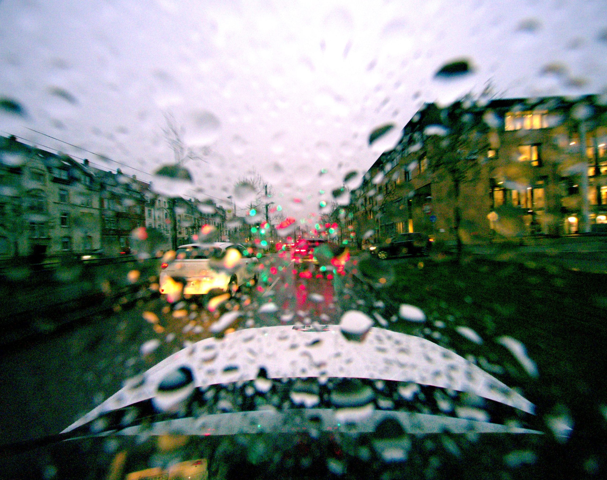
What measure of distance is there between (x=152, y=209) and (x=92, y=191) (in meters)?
15.0

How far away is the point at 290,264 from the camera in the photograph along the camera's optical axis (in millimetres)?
9782

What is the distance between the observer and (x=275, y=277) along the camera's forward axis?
9.21 m

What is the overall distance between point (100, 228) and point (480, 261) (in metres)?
54.0

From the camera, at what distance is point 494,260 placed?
924 centimetres

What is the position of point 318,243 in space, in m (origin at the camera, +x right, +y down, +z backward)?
(0.47, 0.21, -9.82)

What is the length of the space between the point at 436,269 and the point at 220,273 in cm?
745

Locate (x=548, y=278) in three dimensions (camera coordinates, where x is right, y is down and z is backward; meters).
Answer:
(6.05, 0.99, -5.71)

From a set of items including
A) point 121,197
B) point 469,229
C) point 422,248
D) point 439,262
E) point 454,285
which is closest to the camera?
point 454,285

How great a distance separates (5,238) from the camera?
1104 inches

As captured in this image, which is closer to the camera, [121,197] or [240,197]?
[240,197]

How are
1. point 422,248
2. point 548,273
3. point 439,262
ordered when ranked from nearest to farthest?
point 548,273 → point 439,262 → point 422,248

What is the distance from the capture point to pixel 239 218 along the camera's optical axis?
53.7 ft

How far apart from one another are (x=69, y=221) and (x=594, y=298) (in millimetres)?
52831

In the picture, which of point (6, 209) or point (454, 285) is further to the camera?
point (6, 209)

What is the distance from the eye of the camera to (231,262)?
5.75m

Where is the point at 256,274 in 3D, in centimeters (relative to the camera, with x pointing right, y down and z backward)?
(-187, 127, -823)

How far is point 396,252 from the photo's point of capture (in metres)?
13.8

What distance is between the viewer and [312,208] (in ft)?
32.2

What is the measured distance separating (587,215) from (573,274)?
28401 millimetres

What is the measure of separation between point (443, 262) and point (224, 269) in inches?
341

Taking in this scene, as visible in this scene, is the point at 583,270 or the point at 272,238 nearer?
the point at 583,270

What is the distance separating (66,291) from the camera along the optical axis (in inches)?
176
